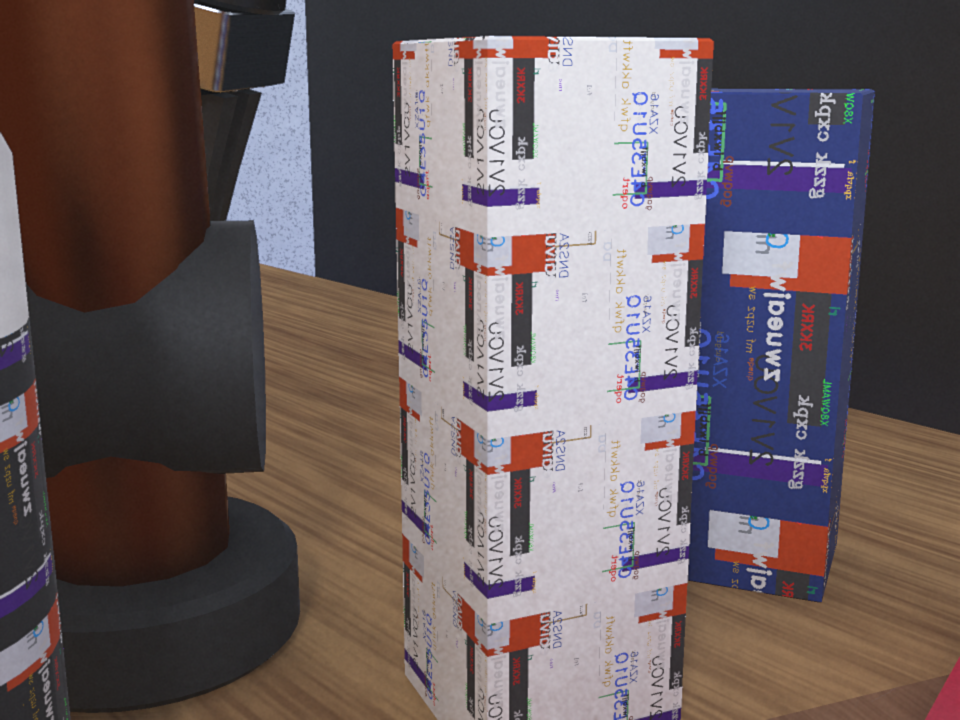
1. At what distance from the camera does the box seen at (548,368) appear? A rough figure will do.
about 305 millimetres
2. What's the depth of the spot at (810,337) in this frame? A rough figure will do.
about 423 millimetres
3. From the camera, how far is the spot at (829,338)? A rough figure will do.
about 420 millimetres
4. For this image, determine the depth of the spot at (29,202). A rough figure will do.
about 342 millimetres
5. How do the spot at (282,498) and the spot at (398,131) compare, which is closer to the camera?
the spot at (398,131)
6. Estimate depth: the spot at (680,538). A rough figure will do.
about 337 millimetres
7. Along the viewing direction, how far away is the spot at (298,9)? A rough figure will do.
about 3000 millimetres
